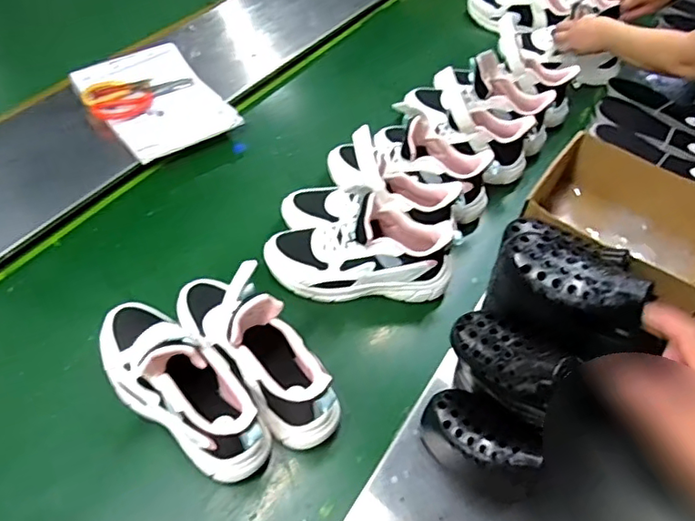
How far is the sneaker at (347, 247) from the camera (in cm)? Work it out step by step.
Opposite edges: (263, 246), (451, 246)
Actual size across the view ~ 26.4 cm
Size in pixels = 451 - 263 = 188 px
Focal length ~ 550 px
Distance from the camera = focal length * actual size / size in pixels = 550 * 26.4 / 188 = 77.2 cm
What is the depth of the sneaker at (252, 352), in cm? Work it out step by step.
Opposite edges: (203, 278), (313, 448)
Actual size across the view ~ 23.5 cm
Size in pixels = sqrt((313 - 203)**2 + (448 - 278)**2) = 202 px
Distance from the camera = focal length * actual size / size in pixels = 550 * 23.5 / 202 = 64.0 cm
